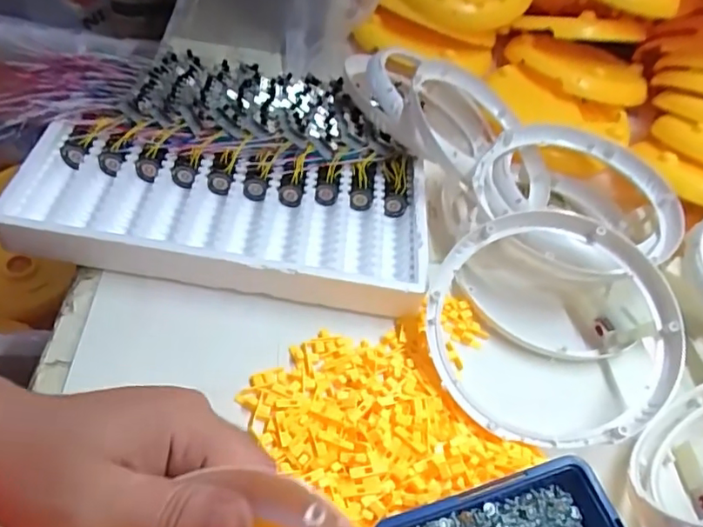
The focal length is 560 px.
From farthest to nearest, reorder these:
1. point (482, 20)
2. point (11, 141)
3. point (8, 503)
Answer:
1. point (11, 141)
2. point (482, 20)
3. point (8, 503)

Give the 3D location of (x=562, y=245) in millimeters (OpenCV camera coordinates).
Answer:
(174, -15, 472)

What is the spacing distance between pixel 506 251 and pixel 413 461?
0.824 feet

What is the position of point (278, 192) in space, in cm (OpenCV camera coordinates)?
(-6.7, -6.5, 51.2)

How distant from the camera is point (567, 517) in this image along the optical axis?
34.1cm

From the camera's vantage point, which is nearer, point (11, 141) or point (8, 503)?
point (8, 503)

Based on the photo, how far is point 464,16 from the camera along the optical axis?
26.18 inches

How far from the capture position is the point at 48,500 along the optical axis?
0.645ft

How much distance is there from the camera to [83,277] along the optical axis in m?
0.44

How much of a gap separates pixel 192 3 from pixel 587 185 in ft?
1.76

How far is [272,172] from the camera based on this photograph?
0.52 meters

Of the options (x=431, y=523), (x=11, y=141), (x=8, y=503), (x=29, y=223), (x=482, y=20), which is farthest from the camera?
(x=11, y=141)

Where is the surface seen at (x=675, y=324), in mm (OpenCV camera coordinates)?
(238, 45, 424)

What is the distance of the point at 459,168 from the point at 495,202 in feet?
0.15

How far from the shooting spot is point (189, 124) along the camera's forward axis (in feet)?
1.71

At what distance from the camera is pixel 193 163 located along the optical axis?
50.4cm

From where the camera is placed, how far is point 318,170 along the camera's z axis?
1.735ft

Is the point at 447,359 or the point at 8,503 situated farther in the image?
the point at 447,359

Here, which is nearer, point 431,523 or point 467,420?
point 431,523

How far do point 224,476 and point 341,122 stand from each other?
40.6cm

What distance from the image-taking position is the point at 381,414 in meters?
0.40

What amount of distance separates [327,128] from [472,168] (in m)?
0.14

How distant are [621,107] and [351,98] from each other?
338mm
